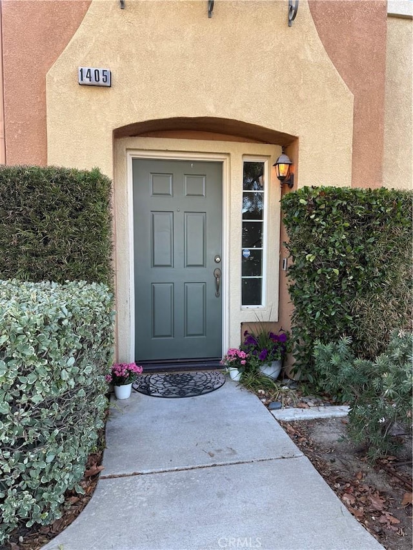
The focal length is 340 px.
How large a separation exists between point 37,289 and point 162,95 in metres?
2.18

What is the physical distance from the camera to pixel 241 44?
331 cm

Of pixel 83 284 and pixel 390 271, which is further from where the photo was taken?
pixel 390 271

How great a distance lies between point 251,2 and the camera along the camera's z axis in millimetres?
3299

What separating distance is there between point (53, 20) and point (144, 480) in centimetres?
387

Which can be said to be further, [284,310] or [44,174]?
[284,310]

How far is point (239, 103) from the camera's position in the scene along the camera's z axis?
333cm

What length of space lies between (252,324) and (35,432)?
8.74 feet

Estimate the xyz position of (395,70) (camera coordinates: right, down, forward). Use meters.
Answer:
(2.18, -2.36, 3.90)

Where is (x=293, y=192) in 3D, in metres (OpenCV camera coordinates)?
(0.79, -0.76, 3.10)

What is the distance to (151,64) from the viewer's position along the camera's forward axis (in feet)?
10.5

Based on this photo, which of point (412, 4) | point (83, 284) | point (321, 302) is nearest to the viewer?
point (83, 284)

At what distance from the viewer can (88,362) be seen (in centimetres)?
193

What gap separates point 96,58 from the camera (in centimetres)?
311

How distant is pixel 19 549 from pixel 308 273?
2.66m

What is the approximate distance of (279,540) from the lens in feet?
5.29

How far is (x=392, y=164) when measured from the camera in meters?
3.94

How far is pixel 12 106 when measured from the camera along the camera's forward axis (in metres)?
3.10

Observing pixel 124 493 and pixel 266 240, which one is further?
pixel 266 240

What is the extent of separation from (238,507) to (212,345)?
7.16 feet

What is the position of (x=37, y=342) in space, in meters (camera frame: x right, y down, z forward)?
(-0.78, 0.31, 1.57)

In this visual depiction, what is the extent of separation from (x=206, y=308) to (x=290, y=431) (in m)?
1.66

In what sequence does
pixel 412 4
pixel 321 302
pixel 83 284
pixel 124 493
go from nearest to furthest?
pixel 124 493
pixel 83 284
pixel 321 302
pixel 412 4
